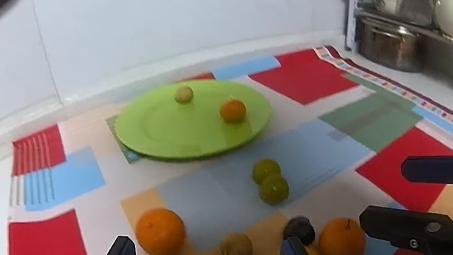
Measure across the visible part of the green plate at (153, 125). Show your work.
True span ~ 21.7 cm
Opposite edges: (115, 131), (270, 107)
Span in the image = sqrt((270 - 115)**2 + (131 - 107)**2) = 157 px
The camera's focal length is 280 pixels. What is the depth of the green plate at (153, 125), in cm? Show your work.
Distance from the camera = focal length * true span / span in the image = 280 * 21.7 / 157 = 38.7 cm
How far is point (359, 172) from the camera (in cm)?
28.9
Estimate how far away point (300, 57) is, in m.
0.573
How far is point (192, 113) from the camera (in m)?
0.415
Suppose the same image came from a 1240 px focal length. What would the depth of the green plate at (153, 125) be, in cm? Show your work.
Distance from the camera = focal length * true span / span in the image = 1240 * 21.7 / 157 = 171.4 cm
